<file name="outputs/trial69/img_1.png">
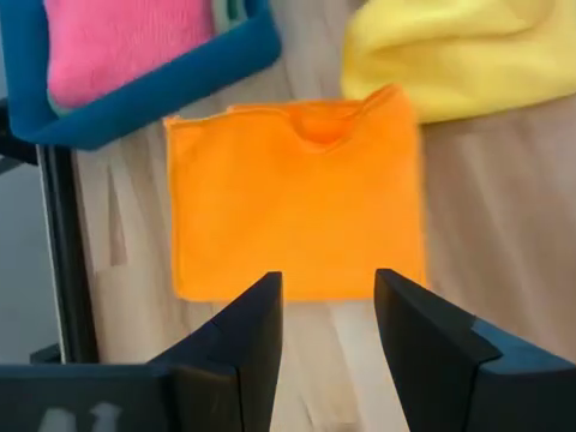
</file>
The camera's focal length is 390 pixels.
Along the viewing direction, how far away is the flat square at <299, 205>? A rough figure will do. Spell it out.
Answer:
Thirty centimetres.
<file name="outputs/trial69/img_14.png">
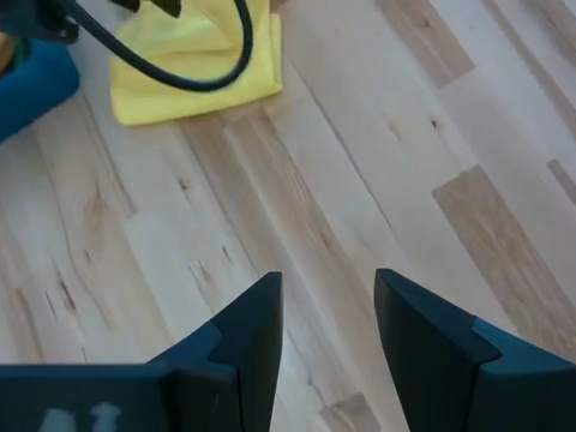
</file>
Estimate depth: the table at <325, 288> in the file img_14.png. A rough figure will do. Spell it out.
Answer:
Thirty-three centimetres.
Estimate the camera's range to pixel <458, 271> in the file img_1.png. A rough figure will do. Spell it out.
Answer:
Twenty-seven centimetres.
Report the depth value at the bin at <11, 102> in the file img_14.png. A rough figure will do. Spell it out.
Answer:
Thirty-seven centimetres.
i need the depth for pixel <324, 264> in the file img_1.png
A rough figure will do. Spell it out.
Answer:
Twenty-nine centimetres.
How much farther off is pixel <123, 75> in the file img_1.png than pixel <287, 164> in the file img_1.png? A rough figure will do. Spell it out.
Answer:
Six centimetres.
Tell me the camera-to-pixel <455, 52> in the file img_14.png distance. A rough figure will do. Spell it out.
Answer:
Thirty-four centimetres.
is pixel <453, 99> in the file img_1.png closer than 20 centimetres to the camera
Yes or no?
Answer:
No.
